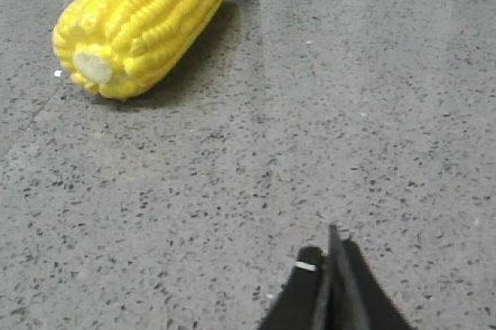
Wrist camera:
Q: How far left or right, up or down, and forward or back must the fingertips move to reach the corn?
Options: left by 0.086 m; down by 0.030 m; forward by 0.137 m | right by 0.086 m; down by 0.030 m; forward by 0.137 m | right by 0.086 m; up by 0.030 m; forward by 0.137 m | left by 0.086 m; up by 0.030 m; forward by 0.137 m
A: left by 0.086 m; up by 0.030 m; forward by 0.137 m
